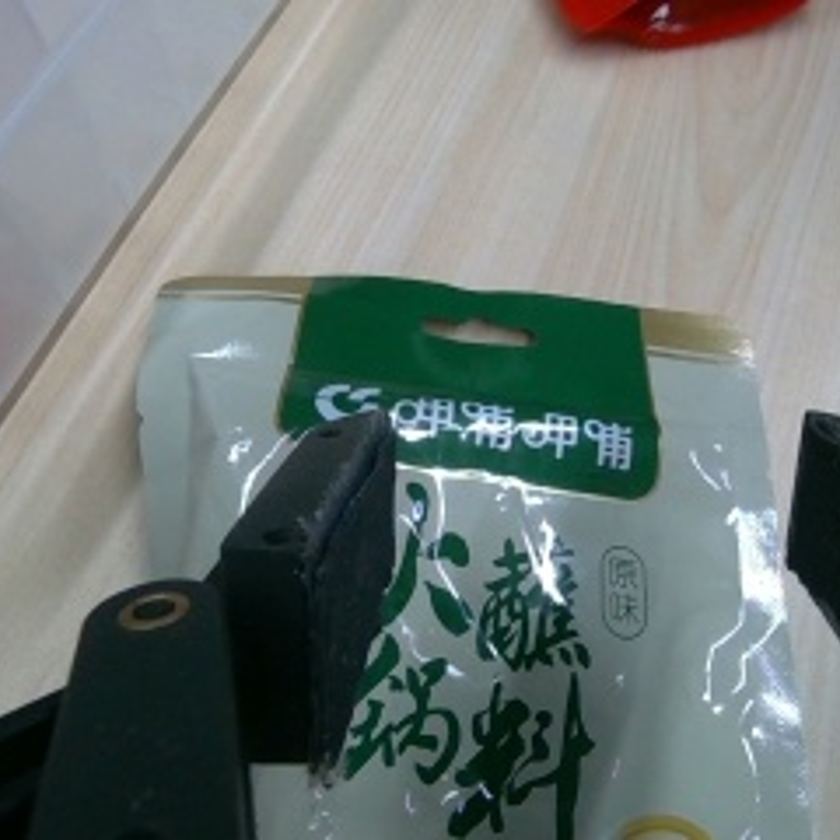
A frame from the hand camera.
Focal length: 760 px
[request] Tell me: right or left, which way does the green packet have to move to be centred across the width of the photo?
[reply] Left.
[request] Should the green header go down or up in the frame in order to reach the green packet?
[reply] Down.
